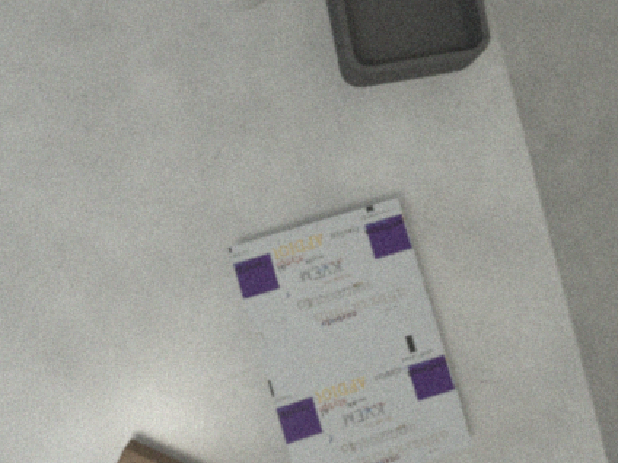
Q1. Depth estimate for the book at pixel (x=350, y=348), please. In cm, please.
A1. 53.0

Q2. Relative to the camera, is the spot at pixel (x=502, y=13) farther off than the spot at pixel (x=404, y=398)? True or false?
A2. True.

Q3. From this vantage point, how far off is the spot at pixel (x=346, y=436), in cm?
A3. 52.6

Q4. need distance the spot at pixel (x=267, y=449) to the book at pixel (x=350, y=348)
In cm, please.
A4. 9.2

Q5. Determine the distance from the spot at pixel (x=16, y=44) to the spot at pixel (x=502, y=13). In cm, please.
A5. 106.2

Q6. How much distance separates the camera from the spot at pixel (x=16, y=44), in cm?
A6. 55.0

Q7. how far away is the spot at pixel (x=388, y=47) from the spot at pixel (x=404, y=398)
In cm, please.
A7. 24.7

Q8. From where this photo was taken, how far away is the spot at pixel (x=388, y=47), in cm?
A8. 56.8

